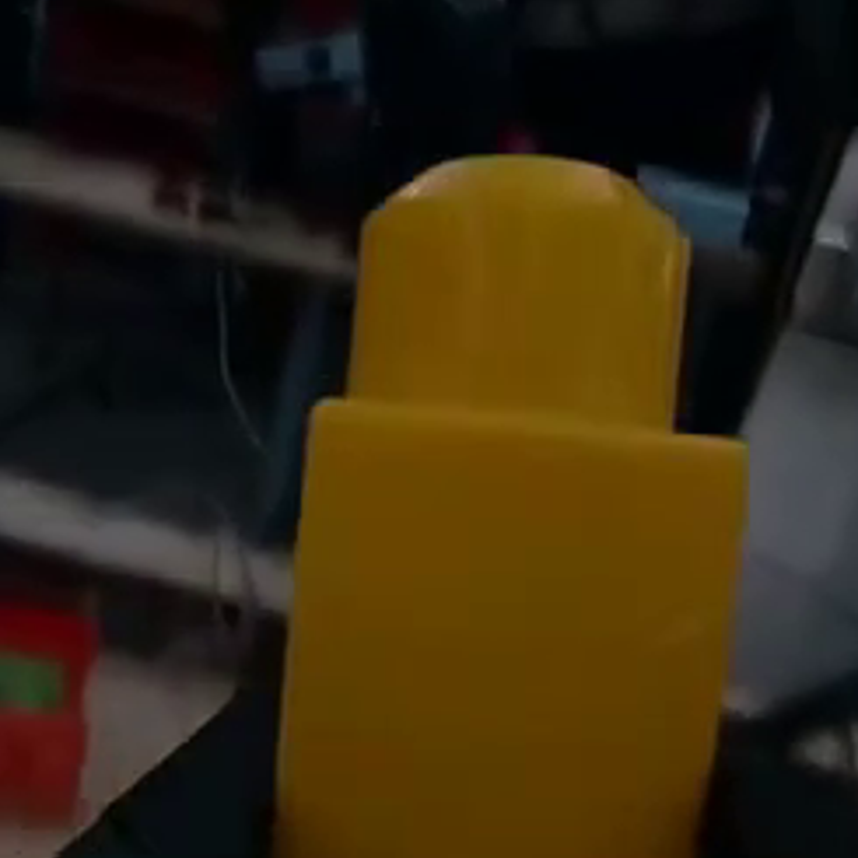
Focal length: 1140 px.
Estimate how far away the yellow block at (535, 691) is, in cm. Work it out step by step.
Actual size ~ 3.0 cm
Endpoints: (289, 667), (717, 709)
Apparent size = sqrt((717 - 289)**2 + (709 - 667)**2) = 430 px
Depth = focal length * actual size / apparent size = 1140 * 3.0 / 430 = 8.0 cm
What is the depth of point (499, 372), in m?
0.08
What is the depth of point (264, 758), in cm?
8.6
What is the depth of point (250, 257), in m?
2.74
